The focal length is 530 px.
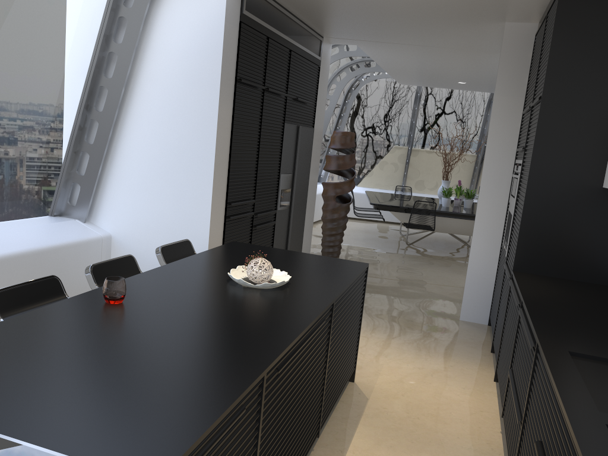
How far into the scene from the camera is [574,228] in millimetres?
3649

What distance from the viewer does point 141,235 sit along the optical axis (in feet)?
15.2

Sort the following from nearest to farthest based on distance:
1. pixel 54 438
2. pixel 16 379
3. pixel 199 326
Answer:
pixel 54 438 → pixel 16 379 → pixel 199 326

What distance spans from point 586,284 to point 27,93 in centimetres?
425

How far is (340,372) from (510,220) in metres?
2.29

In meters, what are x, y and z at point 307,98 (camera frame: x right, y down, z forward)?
(0.04, -1.53, 6.22)

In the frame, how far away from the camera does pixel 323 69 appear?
21.8 feet

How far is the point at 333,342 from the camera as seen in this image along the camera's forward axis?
2.82 m

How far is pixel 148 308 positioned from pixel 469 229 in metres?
7.54

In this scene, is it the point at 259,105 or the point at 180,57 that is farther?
the point at 259,105

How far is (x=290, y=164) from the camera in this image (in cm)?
596

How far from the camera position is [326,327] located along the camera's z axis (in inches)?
102

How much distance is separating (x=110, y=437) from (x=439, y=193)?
8.82 m

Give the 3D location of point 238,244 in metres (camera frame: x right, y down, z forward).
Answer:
(-0.47, 0.12, 3.75)

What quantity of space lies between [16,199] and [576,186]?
4267 mm

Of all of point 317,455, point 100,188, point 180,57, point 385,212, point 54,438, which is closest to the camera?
point 54,438

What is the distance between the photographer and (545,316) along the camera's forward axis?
2.73 meters

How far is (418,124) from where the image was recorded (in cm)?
1161

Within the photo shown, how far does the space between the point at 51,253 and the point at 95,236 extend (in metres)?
0.51

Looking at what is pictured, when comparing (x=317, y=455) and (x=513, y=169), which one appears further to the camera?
(x=513, y=169)

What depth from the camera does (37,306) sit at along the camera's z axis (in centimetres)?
243

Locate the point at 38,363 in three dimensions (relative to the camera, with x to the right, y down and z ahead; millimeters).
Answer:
(-830, 422, 1645)
